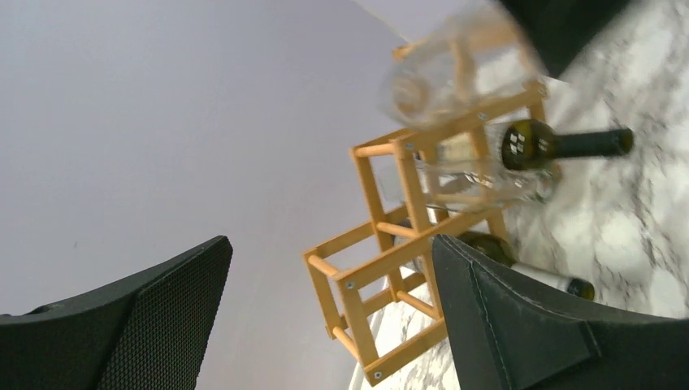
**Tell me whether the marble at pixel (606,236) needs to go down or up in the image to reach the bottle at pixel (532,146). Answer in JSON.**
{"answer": "up"}

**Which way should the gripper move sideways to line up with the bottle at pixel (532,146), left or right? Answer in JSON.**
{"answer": "right"}

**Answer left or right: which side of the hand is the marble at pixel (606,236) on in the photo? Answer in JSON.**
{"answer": "right"}

